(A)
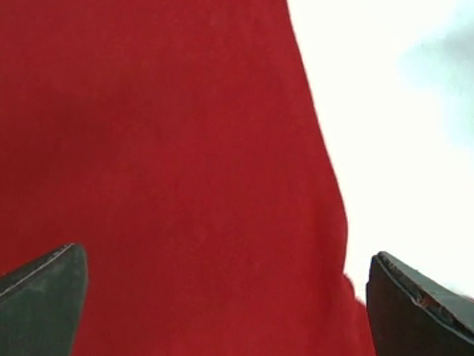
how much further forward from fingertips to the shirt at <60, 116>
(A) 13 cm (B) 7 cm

A

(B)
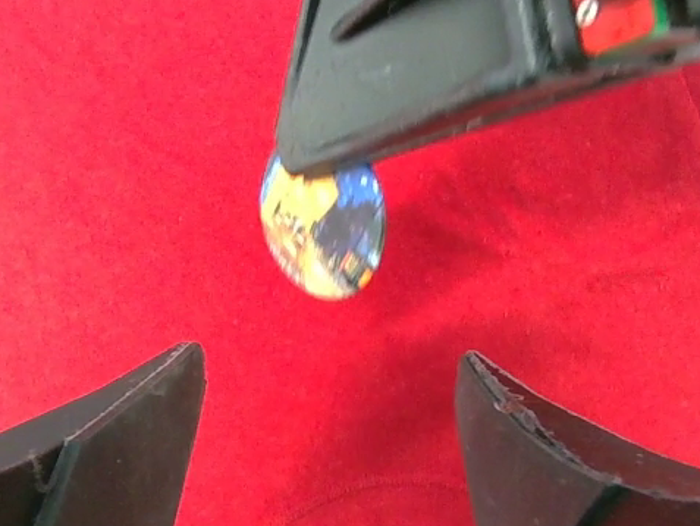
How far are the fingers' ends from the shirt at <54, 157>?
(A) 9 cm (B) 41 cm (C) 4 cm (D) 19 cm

D

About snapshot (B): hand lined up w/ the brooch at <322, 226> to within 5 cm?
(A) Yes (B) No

A

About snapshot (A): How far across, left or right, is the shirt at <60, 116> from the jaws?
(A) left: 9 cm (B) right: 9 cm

A

